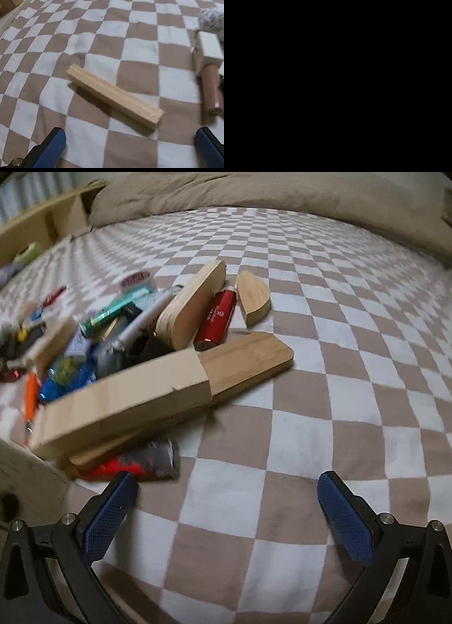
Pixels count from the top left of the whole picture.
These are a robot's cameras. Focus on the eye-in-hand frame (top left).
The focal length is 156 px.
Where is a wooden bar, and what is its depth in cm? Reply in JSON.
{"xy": [114, 96], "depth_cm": 12.5}
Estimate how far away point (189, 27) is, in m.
0.193
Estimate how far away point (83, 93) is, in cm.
14.3
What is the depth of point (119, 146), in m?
0.112
